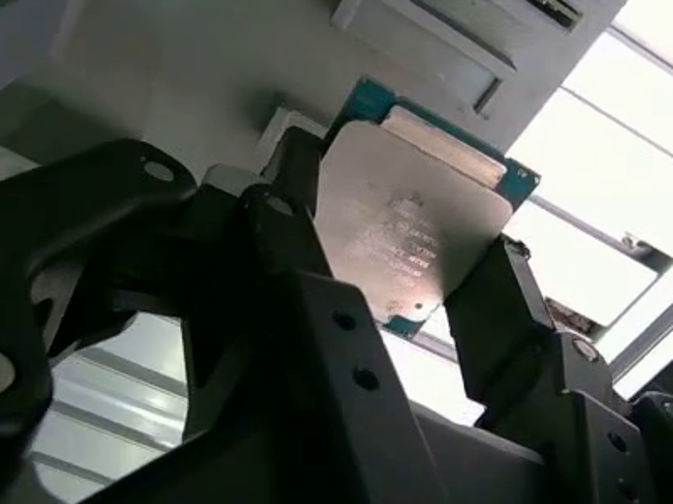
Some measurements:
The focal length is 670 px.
Where along the depth axis is pixel (17, 123), counting from the camera in inches? 9.0
What's the depth of pixel (125, 471) in this frame in inches? 13.1
So is pixel (653, 402) further from the camera than 9.1 in, would you say? nope
Estimate the camera's range to pixel (64, 39). Report lengths in inches. 8.2
Depth reading at pixel (398, 66) in inches? 8.1
